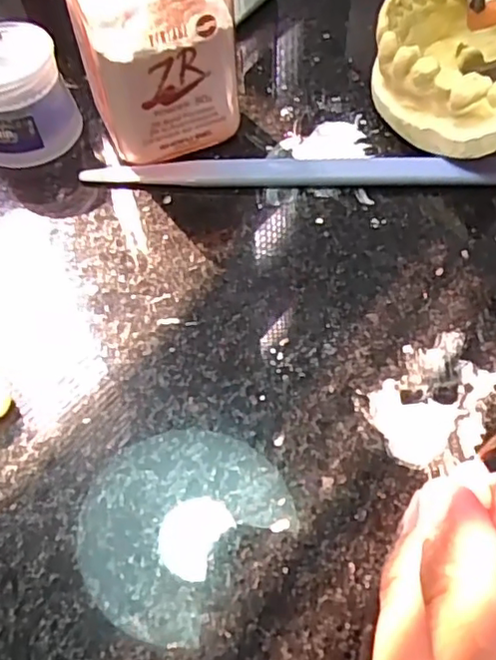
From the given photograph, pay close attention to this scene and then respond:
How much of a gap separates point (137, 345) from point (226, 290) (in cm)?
2.9

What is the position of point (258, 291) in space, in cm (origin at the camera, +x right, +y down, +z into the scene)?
(0.3, -1.0, 16.6)

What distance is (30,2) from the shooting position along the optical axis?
1.026 feet

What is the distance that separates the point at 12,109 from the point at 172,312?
8.2cm

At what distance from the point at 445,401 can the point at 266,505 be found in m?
0.050

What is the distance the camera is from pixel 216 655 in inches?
4.50

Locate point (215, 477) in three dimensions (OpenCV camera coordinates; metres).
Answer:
(-0.008, 0.034, 0.136)

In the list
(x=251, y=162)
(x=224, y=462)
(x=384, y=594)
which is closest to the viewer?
(x=384, y=594)

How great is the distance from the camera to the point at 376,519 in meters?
0.129

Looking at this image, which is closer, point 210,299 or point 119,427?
point 119,427

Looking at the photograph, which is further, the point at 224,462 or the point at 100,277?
the point at 100,277

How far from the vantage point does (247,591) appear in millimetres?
121

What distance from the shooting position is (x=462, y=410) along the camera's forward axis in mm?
144

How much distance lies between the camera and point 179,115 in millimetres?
184

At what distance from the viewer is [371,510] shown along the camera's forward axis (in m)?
0.130

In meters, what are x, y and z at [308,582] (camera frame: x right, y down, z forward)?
(0.013, 0.052, 0.122)

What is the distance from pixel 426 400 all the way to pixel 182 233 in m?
0.084

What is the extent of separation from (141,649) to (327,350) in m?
0.082

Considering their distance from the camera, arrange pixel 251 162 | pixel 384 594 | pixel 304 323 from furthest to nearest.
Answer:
pixel 251 162
pixel 304 323
pixel 384 594

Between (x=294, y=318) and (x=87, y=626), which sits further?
(x=294, y=318)

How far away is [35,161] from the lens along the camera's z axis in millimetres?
198

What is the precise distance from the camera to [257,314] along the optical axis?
0.162 meters

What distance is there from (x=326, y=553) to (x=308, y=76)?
6.59 inches
